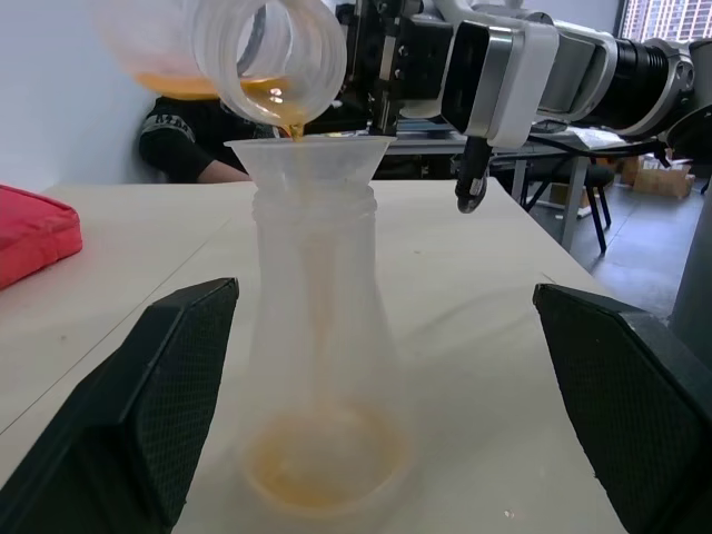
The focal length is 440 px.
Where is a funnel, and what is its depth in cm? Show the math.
Location: (278, 164)
Endpoints: (244, 166), (380, 159)
Apparent size = √((380 - 244)² + (166 - 159)²) = 136 px
Actual size ≈ 4.5 cm
Depth = focal length × actual size / apparent size = 440 × 4.5 / 136 = 14.6 cm
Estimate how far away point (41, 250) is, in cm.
43.6
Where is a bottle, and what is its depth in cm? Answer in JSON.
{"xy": [270, 56], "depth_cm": 16.0}
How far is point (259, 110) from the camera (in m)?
0.16
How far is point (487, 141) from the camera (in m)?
0.17
